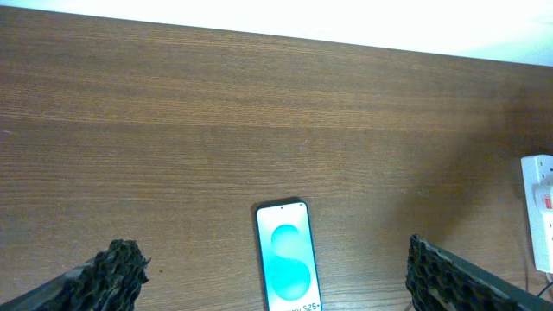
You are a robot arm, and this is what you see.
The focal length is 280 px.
**Question:** What distance is the surface at (135, 22) from the camera at? Give it in millimetres.
**Answer:** 392 mm

**Question:** Which is farther out, the surface at (485, 201) or the surface at (296, 271)?
**Answer:** the surface at (485, 201)

**Question:** how far away is the surface at (48, 221) from the camera in this shot
Give it in millimetres.
**Answer:** 333 mm

